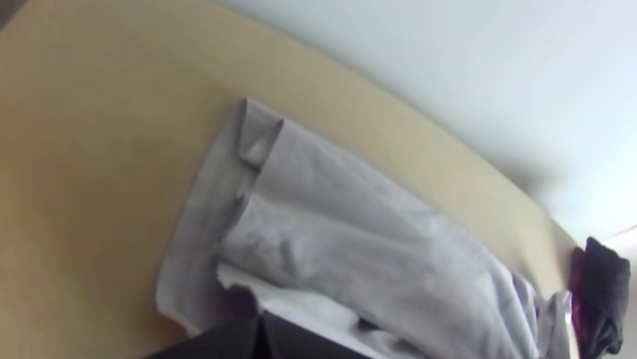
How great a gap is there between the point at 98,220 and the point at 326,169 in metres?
0.184

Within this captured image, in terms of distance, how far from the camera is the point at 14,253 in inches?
6.70

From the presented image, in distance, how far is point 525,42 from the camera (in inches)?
19.39

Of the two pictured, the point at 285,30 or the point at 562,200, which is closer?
the point at 285,30

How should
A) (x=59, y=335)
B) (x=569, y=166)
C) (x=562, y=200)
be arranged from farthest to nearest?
(x=562, y=200) > (x=569, y=166) > (x=59, y=335)

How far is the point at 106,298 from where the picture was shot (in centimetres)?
19.6

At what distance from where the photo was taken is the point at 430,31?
51.2cm

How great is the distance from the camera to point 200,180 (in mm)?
271

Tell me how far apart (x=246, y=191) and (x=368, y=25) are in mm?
364

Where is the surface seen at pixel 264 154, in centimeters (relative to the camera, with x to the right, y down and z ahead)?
(-4.2, -2.0, 29.1)

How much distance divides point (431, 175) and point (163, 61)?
330 millimetres

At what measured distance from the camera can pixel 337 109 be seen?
1.319 feet

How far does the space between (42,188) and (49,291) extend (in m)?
0.072

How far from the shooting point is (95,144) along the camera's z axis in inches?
9.20

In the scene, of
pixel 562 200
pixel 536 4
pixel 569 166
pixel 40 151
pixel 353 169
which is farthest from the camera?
pixel 562 200

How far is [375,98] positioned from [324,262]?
256mm

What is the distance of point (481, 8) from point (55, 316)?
59.4cm

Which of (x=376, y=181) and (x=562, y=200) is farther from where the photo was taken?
(x=562, y=200)

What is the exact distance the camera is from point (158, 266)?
0.225m

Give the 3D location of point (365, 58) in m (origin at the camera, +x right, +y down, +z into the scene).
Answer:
(0.079, -0.192, 0.567)

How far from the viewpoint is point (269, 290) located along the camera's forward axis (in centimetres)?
25.1

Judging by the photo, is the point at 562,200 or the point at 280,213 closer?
the point at 280,213

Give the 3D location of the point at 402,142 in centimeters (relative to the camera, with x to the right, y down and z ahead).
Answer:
(10.3, -4.6, 44.6)
